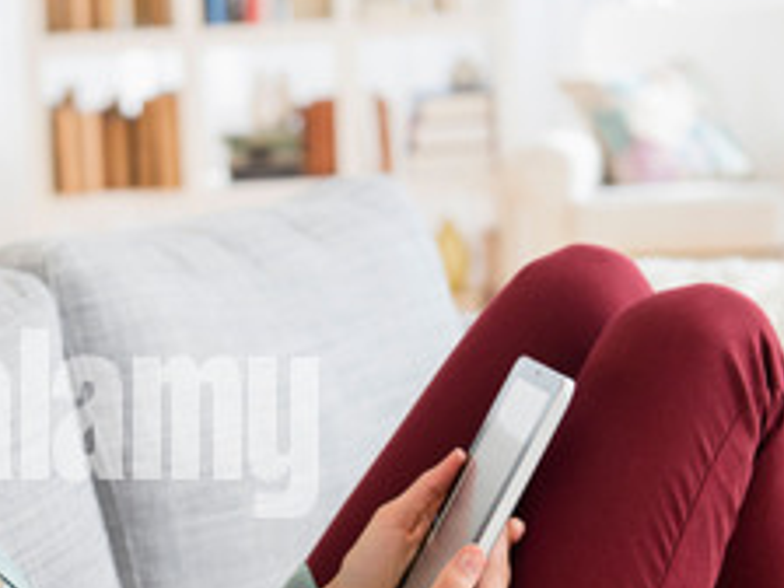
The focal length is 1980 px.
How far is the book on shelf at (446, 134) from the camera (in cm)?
519.5
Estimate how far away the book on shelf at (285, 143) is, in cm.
529.3
